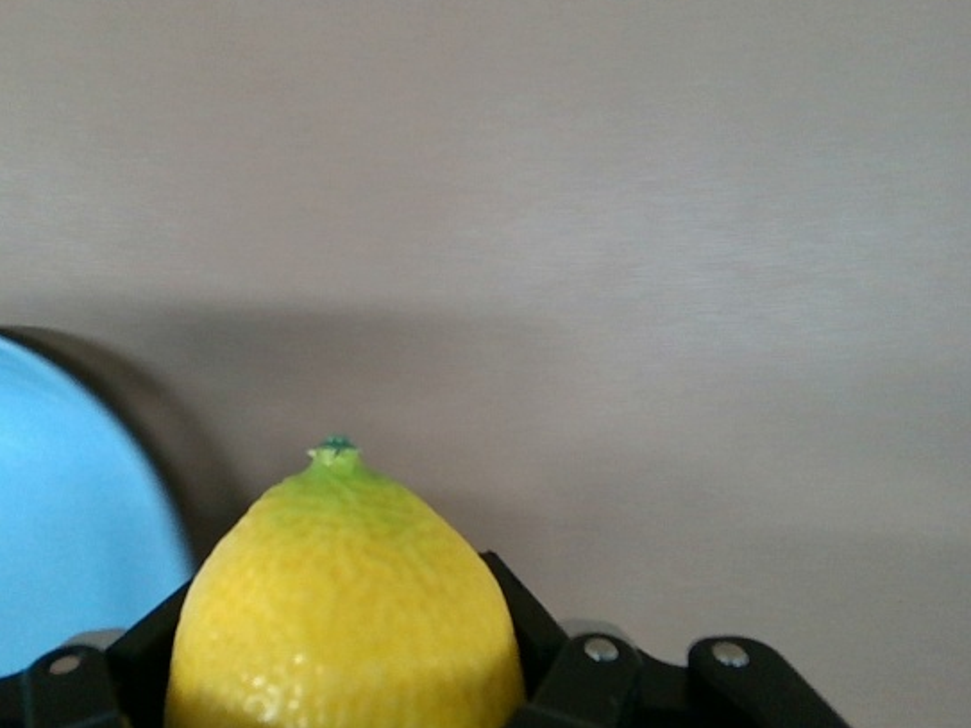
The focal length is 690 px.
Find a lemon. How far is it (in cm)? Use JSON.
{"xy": [346, 621], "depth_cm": 9.8}
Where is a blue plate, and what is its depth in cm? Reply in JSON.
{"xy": [2, 523], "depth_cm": 23.9}
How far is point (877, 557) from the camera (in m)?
0.218
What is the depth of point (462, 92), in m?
0.228
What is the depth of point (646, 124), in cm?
22.2
